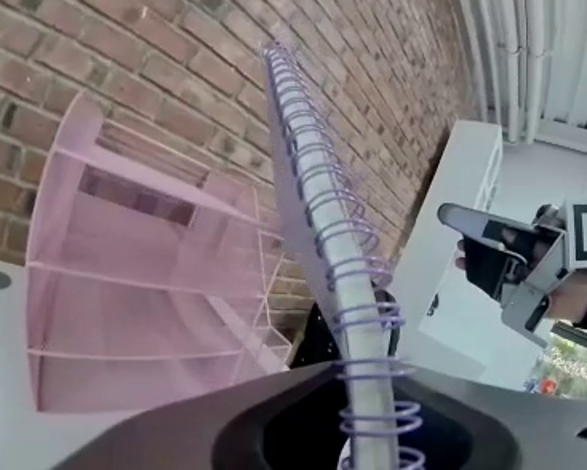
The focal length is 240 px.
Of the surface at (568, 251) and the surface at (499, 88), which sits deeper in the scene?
The surface at (499, 88), it's more distant.

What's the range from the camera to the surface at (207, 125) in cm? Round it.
It's roughly 48 cm from the lens.

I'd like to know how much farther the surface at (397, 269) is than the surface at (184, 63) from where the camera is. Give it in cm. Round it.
The surface at (397, 269) sits 72 cm further back.

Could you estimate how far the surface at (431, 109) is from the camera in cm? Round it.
Around 99 cm.

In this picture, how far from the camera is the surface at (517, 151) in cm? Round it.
The camera is 161 cm from the surface at (517, 151).

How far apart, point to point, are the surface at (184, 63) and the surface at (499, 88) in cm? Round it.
About 202 cm apart.

